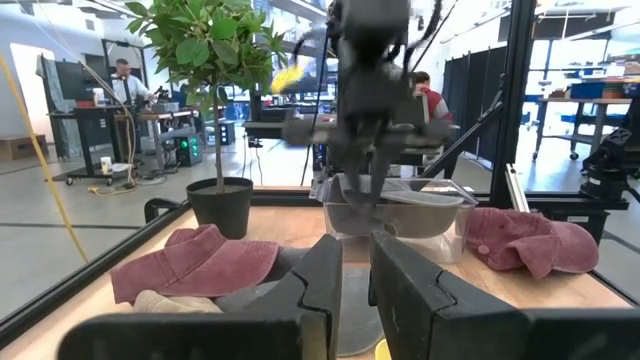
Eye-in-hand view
Work out which of point column 261, row 119 and point column 612, row 41 is closer to the camera. Return JSON.
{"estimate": "point column 261, row 119"}
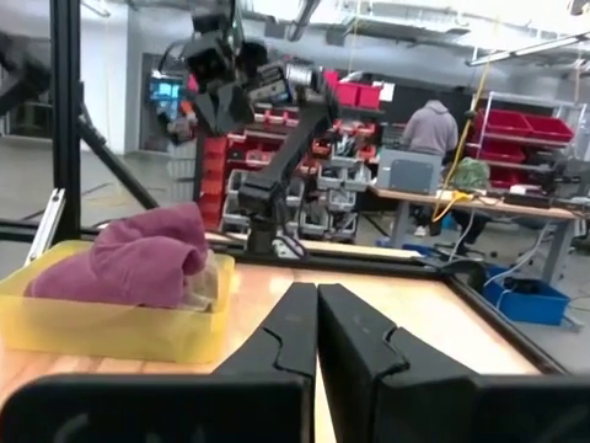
Work out which of point column 375, row 144 and point column 287, row 28 is closer to the camera. Return JSON.
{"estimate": "point column 375, row 144"}
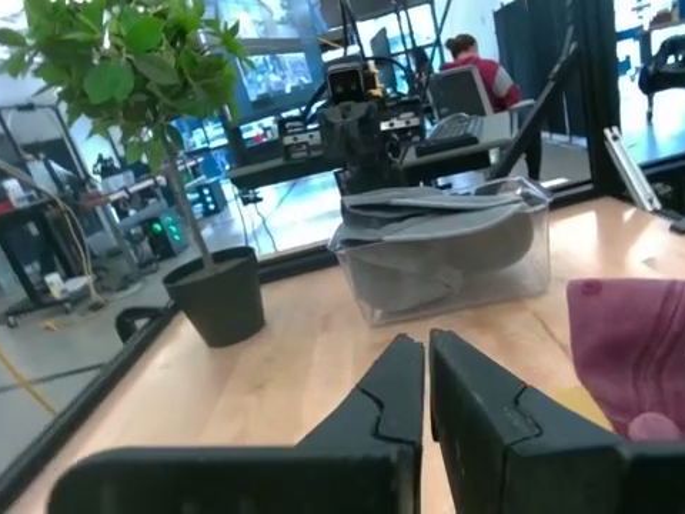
Work out which of point column 624, row 396 and point column 97, row 93 is closer to the camera. Return JSON.
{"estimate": "point column 624, row 396"}
